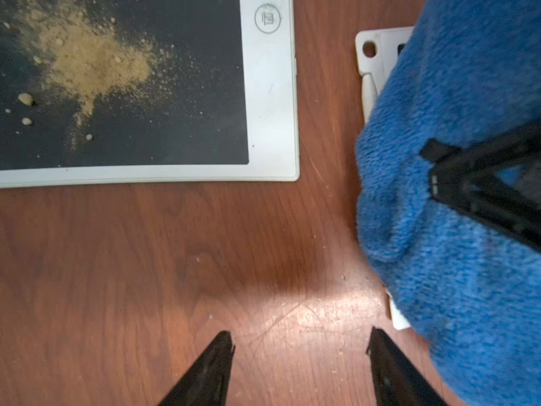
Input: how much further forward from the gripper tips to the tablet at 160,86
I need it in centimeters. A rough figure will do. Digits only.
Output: 8
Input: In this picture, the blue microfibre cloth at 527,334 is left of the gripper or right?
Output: right
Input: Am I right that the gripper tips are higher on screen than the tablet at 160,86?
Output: no
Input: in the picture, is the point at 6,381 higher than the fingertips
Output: no
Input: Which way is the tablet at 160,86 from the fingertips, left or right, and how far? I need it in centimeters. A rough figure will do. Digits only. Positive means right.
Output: -8
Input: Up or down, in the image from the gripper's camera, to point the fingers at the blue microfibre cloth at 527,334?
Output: up
